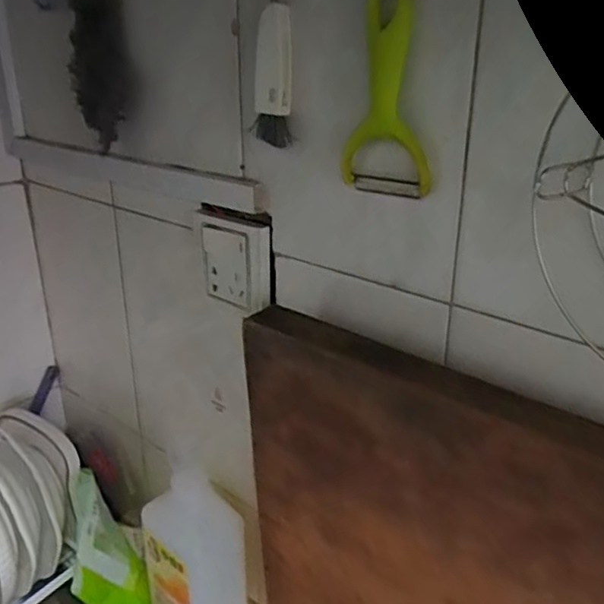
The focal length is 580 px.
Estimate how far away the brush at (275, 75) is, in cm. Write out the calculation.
Edge pixels: (273, 1), (272, 146)
Physical size across the view ≈ 10.6 cm
Apparent size = √((273 − 272)² + (146 − 1)²) = 145 px
Distance = focal length × physical size ÷ apparent size = 580 × 10.6 ÷ 145 = 42.4 cm
